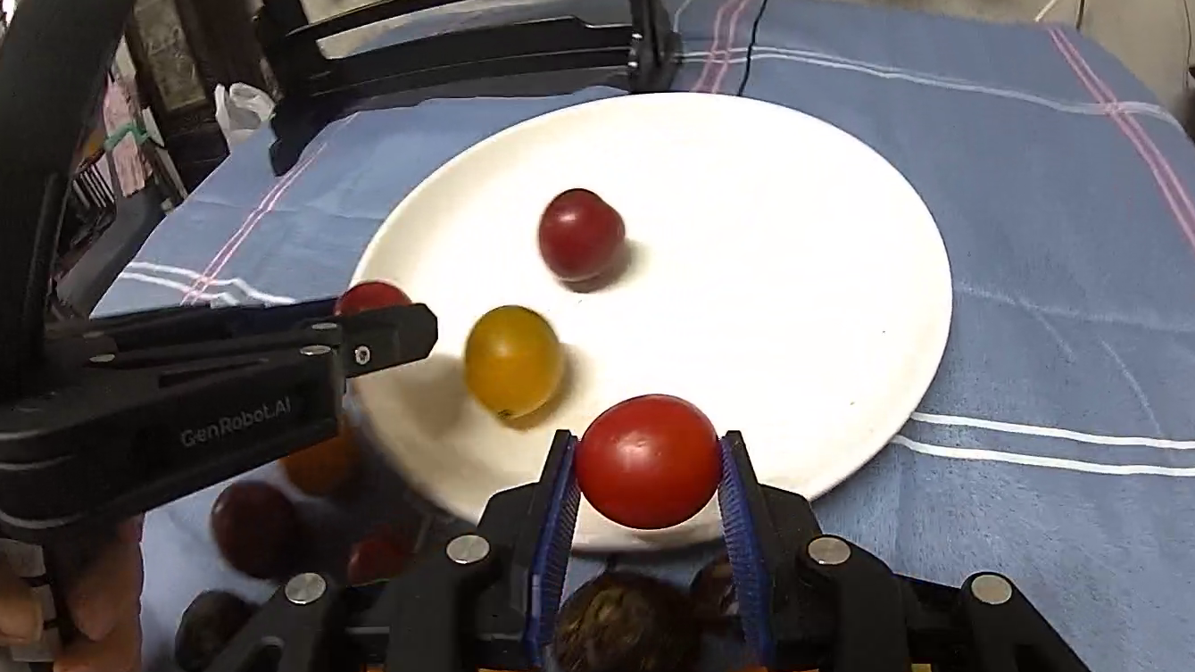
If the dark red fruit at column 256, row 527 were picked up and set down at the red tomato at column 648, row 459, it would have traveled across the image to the right.
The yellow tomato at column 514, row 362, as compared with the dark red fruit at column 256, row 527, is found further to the right in the image.
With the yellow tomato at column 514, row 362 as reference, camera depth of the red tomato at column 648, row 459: closer.
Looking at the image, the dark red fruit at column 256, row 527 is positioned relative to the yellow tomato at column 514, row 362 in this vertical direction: down.
